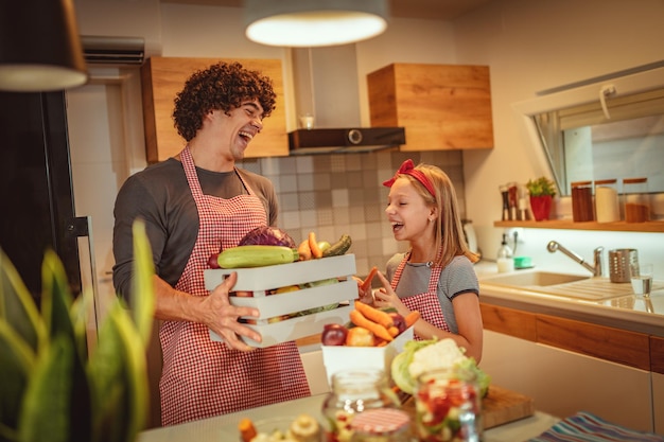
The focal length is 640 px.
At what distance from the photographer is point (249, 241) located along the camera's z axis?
1.45 m

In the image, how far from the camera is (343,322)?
148 cm

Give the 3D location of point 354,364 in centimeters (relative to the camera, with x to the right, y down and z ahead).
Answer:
(4, 27, 120)

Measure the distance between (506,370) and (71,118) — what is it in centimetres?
250

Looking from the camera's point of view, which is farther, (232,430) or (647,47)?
(647,47)

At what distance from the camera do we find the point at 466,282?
5.83ft

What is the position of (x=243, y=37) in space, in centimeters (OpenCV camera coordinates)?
(-49, -102, 354)

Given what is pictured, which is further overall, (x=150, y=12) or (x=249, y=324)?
(x=150, y=12)

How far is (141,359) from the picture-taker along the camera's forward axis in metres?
0.75

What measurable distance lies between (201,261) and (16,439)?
1052 millimetres

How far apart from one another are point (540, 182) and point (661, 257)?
73 cm

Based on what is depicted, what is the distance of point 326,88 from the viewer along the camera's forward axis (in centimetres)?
348

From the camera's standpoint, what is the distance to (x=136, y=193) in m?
1.70

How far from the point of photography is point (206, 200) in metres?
1.80

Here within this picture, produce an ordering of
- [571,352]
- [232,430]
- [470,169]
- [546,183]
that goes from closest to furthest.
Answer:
[232,430]
[571,352]
[546,183]
[470,169]

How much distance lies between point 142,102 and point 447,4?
1.83 meters

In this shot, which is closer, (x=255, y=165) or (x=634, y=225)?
(x=634, y=225)

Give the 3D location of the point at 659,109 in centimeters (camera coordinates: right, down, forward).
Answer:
(141, -48, 276)

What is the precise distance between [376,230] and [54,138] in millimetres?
2452

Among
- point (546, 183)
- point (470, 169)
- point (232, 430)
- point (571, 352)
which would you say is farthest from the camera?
point (470, 169)

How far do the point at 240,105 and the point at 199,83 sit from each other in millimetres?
159

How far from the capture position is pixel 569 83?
3305 mm

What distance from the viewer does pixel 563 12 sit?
3305 millimetres
